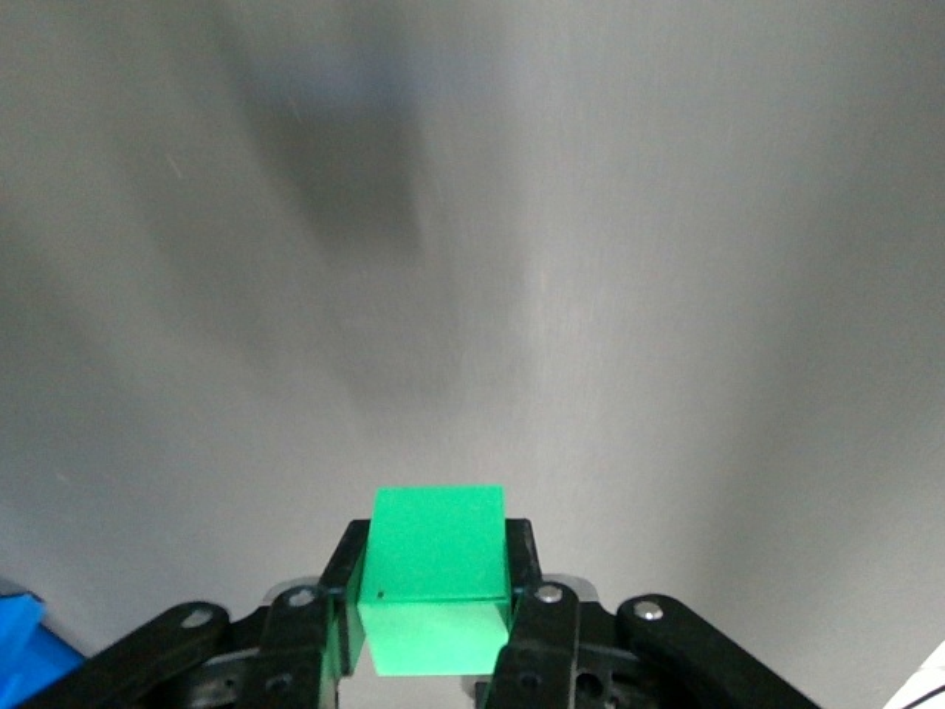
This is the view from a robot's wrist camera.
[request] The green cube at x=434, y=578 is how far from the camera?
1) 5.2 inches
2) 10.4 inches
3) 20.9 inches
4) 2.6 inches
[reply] 1
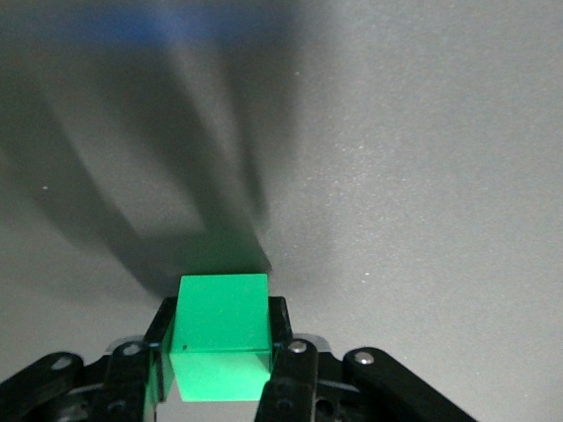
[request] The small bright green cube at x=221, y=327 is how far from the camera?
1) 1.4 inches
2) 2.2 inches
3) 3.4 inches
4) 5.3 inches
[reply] 4
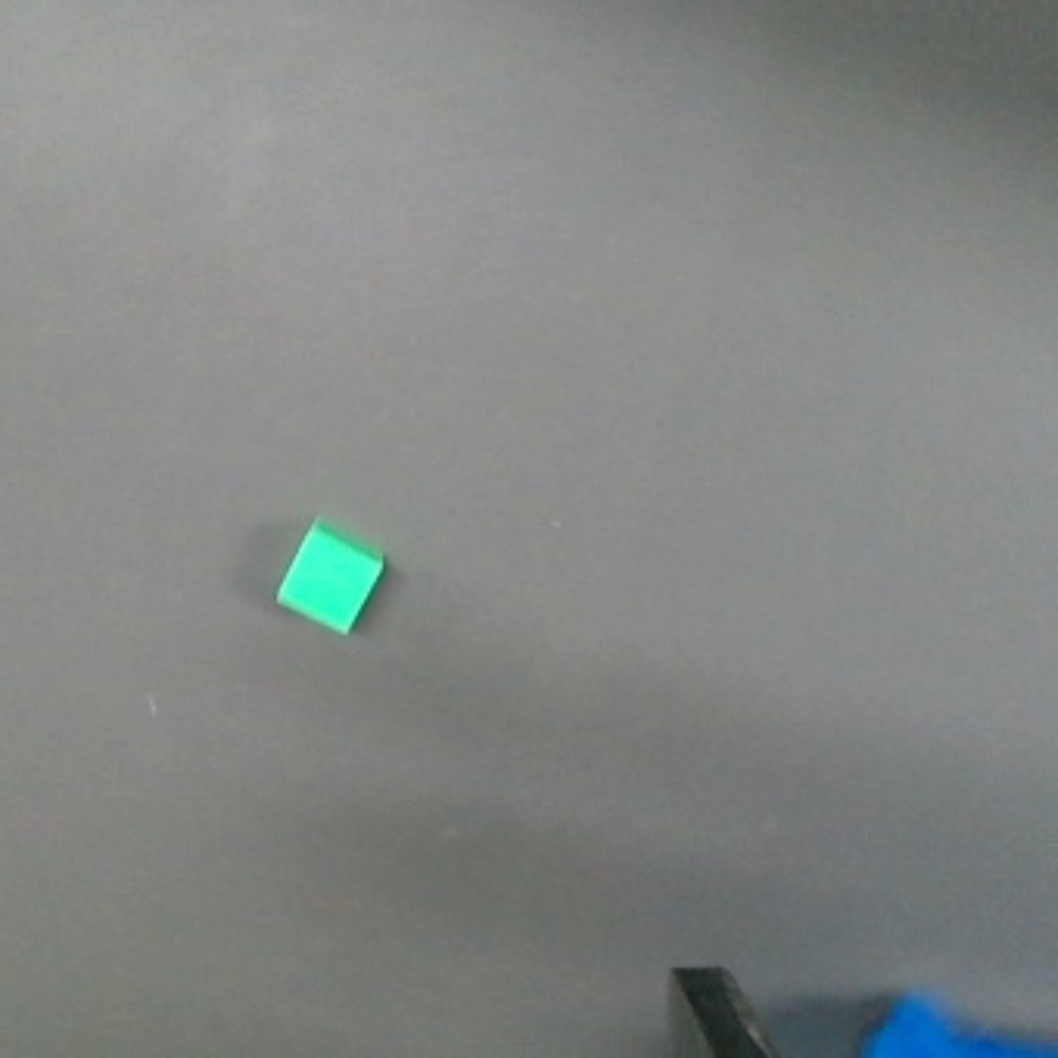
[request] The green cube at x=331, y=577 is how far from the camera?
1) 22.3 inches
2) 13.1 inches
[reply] 1
